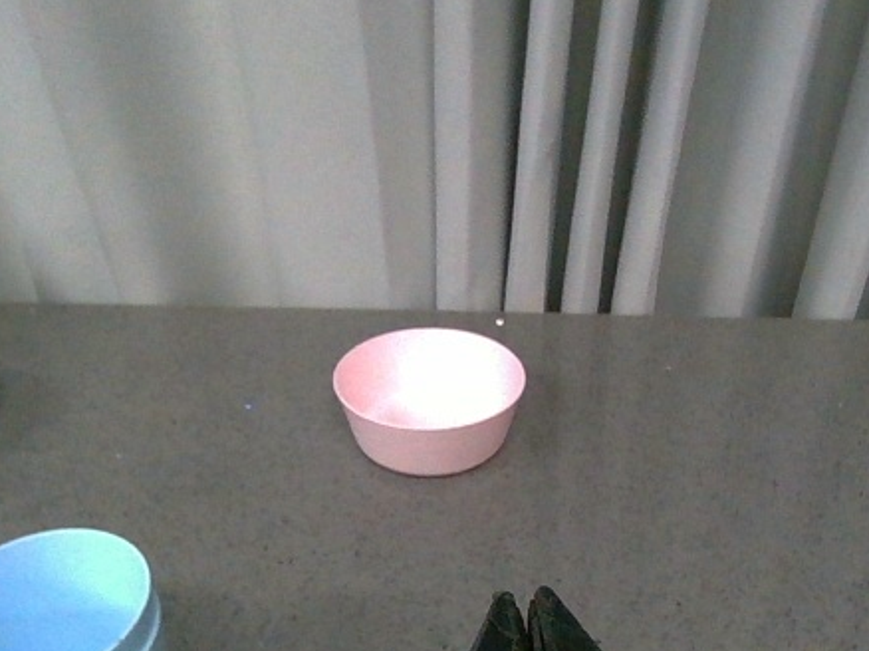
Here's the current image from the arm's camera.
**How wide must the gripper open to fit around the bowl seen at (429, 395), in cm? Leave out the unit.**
11.1

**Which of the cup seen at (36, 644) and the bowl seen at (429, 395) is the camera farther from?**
bowl

